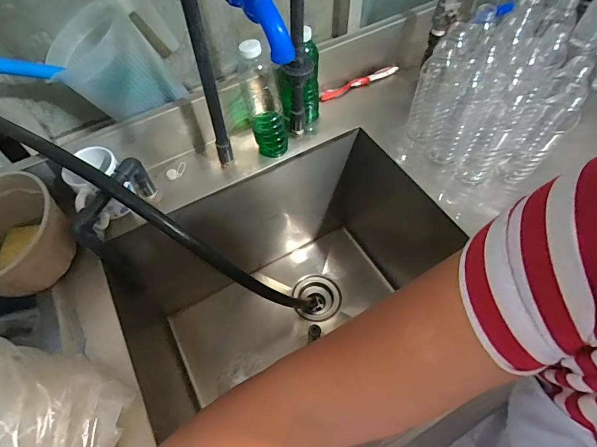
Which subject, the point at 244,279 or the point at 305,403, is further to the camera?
the point at 244,279

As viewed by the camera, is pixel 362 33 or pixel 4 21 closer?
pixel 4 21

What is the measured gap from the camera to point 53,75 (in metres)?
0.520

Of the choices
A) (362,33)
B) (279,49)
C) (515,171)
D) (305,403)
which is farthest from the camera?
(362,33)

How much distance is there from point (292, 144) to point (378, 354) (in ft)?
1.699

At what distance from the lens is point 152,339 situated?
832 millimetres

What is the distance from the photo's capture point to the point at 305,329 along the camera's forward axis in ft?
2.818

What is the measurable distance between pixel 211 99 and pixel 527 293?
0.492m

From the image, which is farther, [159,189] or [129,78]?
[159,189]

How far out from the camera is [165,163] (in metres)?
0.659

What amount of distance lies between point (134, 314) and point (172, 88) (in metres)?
0.504

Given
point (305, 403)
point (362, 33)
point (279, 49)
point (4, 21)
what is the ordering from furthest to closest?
point (362, 33) → point (4, 21) → point (279, 49) → point (305, 403)

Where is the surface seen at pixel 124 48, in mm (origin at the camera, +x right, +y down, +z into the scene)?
(-264, -267, 545)

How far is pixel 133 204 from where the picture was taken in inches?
20.70

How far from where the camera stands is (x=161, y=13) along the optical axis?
62.1cm

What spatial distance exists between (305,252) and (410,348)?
729mm

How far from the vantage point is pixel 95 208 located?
20.41 inches

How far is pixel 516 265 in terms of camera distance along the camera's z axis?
204 mm

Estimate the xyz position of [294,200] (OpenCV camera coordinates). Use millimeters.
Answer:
(-11, -49, 792)

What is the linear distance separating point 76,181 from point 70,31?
0.252 m

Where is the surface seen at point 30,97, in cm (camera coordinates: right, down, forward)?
(-46.3, -21.7, 61.0)

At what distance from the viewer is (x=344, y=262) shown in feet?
3.101

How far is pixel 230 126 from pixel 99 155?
24.7 cm
